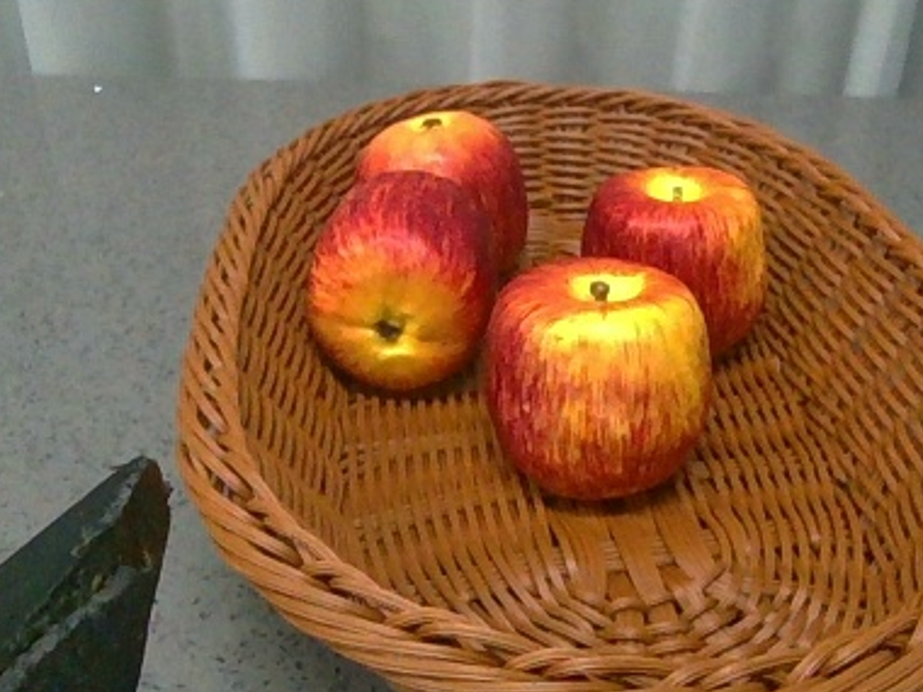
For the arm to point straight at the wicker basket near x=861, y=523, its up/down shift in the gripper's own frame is 13.9 cm down.
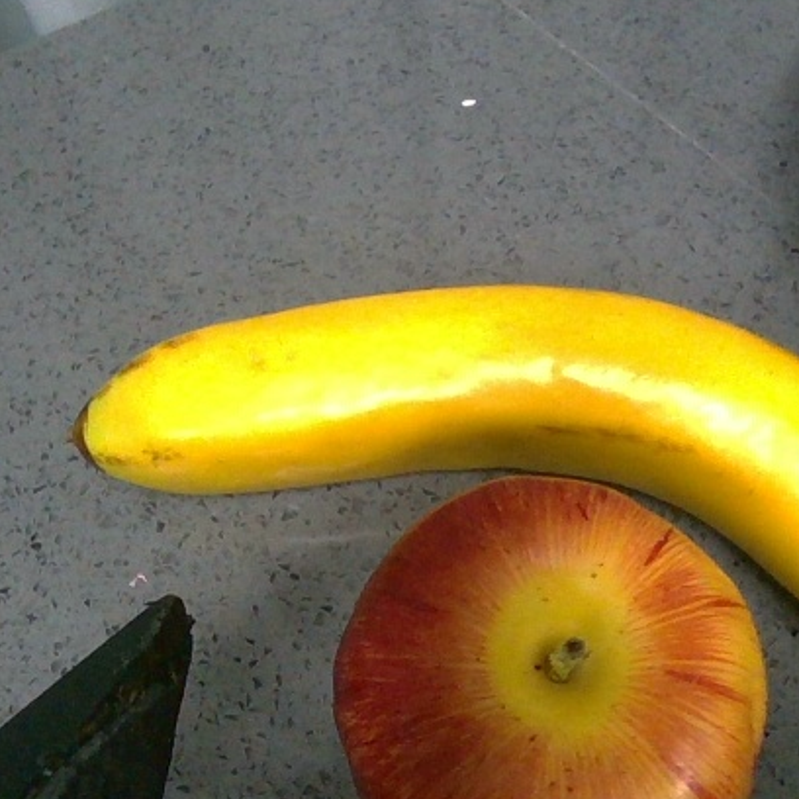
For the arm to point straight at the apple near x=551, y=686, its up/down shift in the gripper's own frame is 1.3 cm down.
